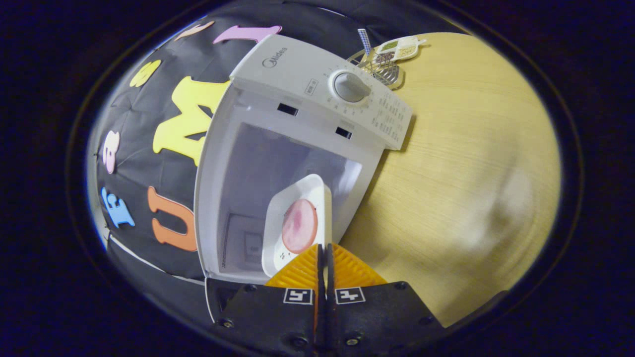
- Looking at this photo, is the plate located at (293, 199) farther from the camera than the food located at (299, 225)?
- Yes
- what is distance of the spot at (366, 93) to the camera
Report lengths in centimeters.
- Relative to the camera, the spot at (366, 93) sits at a depth of 14.6 cm.
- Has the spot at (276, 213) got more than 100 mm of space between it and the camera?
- Yes
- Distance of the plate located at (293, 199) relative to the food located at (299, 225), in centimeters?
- The distance from the food located at (299, 225) to the plate located at (293, 199) is 4.8 cm.
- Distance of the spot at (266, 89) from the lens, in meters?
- Seen from the camera, the spot at (266, 89) lies at a depth of 0.125 m.
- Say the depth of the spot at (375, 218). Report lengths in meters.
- The z-distance from the camera to the spot at (375, 218) is 0.226 m.
